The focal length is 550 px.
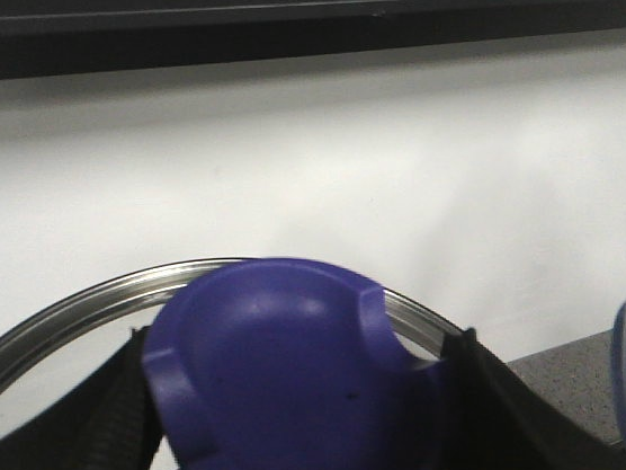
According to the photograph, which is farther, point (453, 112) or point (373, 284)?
point (453, 112)

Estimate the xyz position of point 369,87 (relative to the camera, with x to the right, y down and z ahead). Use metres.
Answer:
(0.034, -0.089, 0.334)

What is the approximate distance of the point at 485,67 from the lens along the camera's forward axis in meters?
0.36

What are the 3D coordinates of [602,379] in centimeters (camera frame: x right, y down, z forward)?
(25.5, 12.6, 50.3)

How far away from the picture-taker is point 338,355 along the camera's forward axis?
0.12 meters

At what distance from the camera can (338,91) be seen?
326 millimetres

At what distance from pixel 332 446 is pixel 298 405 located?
0.01 metres

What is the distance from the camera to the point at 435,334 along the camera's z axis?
0.19 meters

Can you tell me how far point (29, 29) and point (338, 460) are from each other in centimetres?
17.5

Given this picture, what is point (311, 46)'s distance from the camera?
239 millimetres

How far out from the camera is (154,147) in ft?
0.97

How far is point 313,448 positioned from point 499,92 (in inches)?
12.87

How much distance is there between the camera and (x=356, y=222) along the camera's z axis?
37.5 cm

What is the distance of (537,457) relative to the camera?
0.07m

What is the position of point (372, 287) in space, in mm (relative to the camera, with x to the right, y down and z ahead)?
(13, 12, 127)

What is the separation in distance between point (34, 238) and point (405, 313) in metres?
0.20

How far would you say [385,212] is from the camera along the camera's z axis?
38.1 cm

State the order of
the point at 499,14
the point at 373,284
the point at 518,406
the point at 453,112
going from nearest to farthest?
1. the point at 518,406
2. the point at 373,284
3. the point at 499,14
4. the point at 453,112

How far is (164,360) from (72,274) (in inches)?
9.29

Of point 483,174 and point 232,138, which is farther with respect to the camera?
point 483,174

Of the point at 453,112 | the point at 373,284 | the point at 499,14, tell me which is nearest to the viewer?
the point at 373,284

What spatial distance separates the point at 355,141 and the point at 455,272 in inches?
5.93
